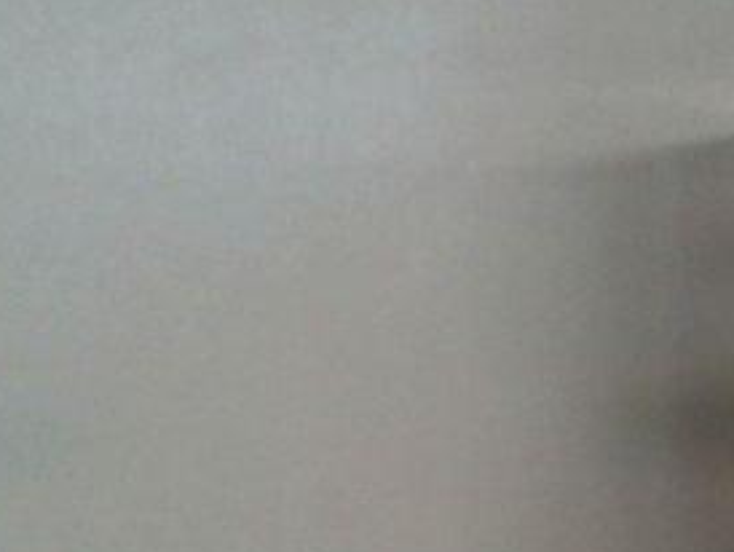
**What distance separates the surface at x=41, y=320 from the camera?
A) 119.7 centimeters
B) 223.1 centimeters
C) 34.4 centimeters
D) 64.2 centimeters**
D

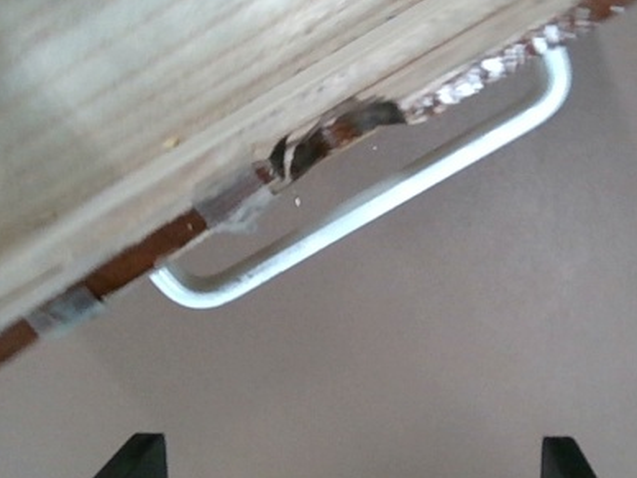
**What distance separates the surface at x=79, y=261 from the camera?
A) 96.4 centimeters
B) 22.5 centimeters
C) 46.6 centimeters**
B

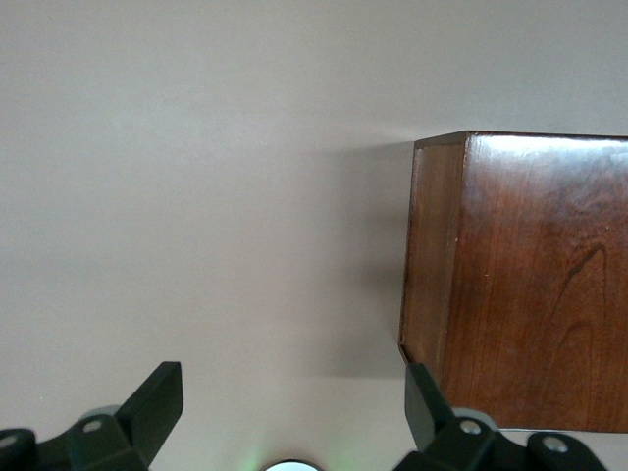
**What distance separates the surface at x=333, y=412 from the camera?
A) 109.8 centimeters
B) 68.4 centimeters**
B

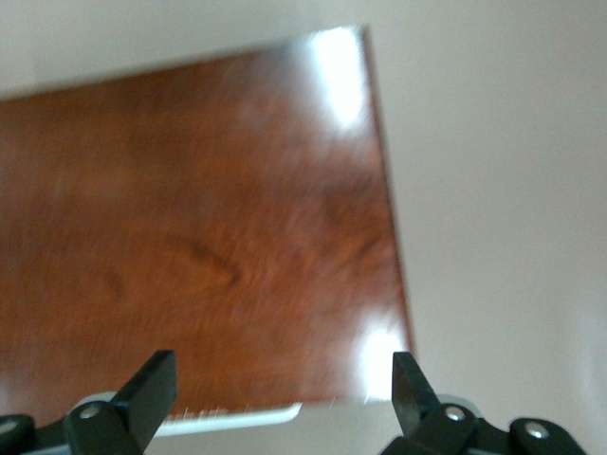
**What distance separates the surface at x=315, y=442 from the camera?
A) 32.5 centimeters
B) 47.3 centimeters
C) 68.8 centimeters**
B

